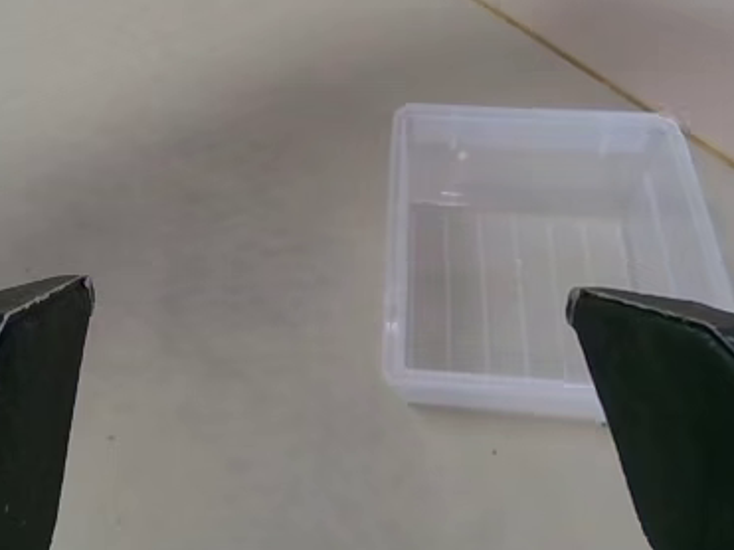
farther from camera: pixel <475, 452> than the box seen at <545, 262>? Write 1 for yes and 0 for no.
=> 0
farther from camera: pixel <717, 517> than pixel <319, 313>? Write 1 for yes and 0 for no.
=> 0
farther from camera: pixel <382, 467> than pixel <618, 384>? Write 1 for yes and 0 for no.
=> 1
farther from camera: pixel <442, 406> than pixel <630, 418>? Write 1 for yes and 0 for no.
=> 1
